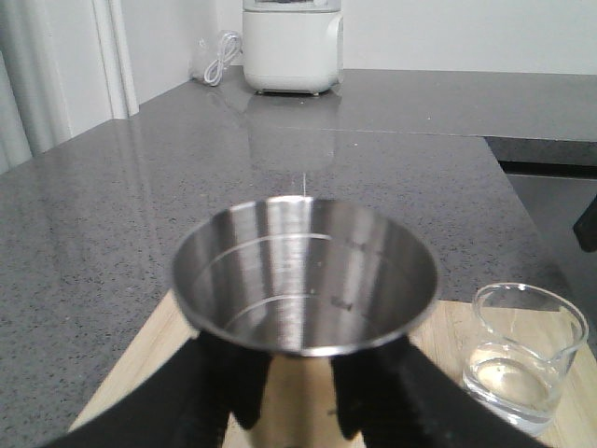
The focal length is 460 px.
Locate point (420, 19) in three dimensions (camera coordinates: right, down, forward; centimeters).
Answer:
(30.7, -47.2, 117.5)

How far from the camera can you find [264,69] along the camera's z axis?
94.8 centimetres

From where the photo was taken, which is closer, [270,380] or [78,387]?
[270,380]

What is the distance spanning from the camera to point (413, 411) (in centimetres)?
7.9

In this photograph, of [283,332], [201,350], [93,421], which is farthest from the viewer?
[283,332]

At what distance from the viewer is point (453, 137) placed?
71.6 centimetres

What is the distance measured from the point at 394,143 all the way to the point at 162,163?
13.27 inches

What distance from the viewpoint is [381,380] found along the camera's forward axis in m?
0.081

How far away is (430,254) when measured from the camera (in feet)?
0.303

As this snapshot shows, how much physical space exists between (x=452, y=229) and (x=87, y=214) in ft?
1.231

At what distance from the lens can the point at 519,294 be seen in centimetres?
24.0

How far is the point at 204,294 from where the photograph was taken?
0.101 metres

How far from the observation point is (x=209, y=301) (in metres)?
0.103

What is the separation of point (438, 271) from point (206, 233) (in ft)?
0.161

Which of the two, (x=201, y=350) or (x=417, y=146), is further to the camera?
(x=417, y=146)

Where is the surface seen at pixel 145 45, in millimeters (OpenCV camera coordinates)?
(-302, -314, 908)

